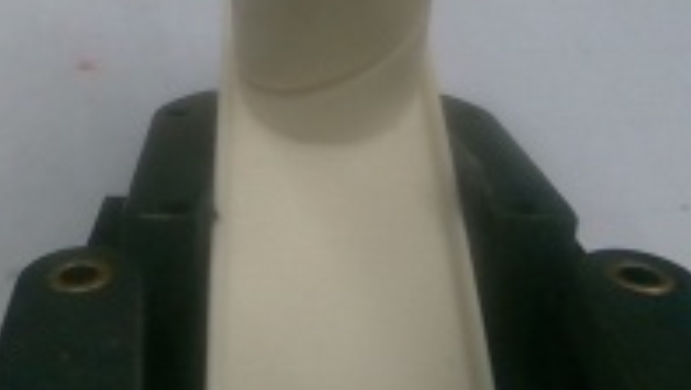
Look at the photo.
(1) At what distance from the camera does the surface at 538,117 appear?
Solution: 0.230 m
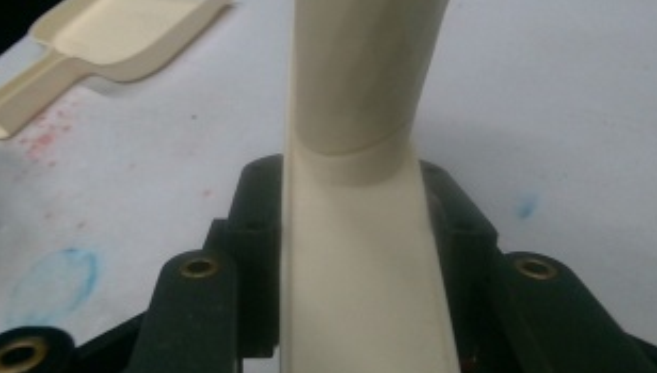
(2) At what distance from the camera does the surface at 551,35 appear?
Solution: 0.223 m
